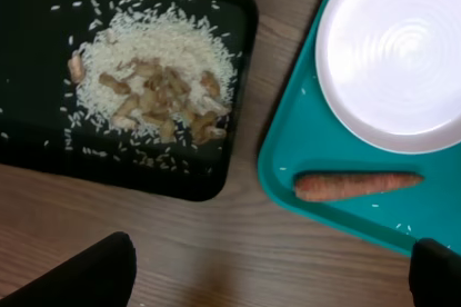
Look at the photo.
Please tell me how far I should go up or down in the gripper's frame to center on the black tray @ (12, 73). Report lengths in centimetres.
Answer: down by 3.1 cm
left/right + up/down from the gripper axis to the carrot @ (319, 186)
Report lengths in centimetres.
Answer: right by 4.2 cm and down by 12.9 cm
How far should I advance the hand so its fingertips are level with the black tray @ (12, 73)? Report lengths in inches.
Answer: 9.6 in
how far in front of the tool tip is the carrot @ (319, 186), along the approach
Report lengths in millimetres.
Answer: 208 mm
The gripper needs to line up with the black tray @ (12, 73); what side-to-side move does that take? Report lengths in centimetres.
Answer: left by 24.1 cm
